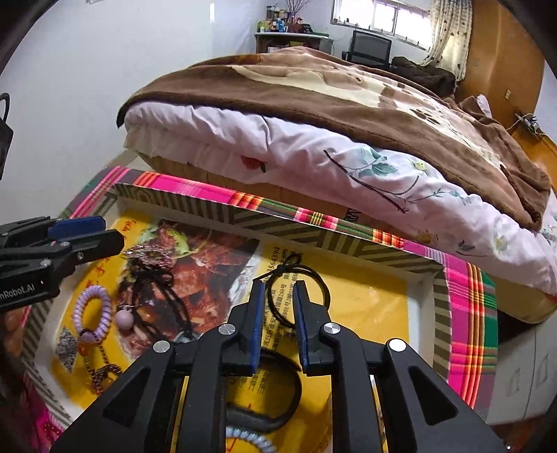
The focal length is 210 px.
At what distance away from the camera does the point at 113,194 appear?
182 millimetres

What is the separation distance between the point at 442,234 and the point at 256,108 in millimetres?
499

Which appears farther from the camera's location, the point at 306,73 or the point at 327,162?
the point at 306,73

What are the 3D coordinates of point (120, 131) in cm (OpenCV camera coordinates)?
(-96.8, -63.8, 95.3)

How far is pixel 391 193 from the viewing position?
352 millimetres

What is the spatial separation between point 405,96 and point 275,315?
113.0 cm

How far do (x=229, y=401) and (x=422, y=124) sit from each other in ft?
2.68

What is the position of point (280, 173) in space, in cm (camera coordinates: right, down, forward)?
(0.7, -13.0, 44.6)

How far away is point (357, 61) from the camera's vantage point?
1.58 m

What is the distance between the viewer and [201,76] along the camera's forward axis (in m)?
0.54

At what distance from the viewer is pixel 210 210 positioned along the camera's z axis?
0.17 metres

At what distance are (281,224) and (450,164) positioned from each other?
547mm

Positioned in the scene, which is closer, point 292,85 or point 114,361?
point 114,361

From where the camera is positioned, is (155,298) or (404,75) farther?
(404,75)

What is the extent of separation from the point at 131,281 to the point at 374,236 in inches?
8.83

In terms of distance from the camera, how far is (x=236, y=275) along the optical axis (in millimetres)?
160

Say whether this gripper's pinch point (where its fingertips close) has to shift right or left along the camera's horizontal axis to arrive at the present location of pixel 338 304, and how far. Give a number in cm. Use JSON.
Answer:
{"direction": "right", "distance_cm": 4.5}

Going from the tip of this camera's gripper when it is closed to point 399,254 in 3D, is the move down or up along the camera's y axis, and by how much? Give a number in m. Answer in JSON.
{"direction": "up", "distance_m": 0.021}

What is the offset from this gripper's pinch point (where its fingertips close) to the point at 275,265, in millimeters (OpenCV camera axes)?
(-2, -12, 38)

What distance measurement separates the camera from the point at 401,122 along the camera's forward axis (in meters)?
0.50

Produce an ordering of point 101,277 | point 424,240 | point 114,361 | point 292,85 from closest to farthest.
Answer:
point 114,361, point 101,277, point 424,240, point 292,85

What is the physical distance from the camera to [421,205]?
335mm

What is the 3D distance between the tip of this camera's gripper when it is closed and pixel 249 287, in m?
0.03

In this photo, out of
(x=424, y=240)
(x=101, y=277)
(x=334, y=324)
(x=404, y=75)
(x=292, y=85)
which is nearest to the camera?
(x=334, y=324)

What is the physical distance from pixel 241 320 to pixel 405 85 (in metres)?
1.66

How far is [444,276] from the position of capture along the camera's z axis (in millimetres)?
126

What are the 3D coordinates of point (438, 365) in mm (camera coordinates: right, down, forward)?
(112, 90, 95)
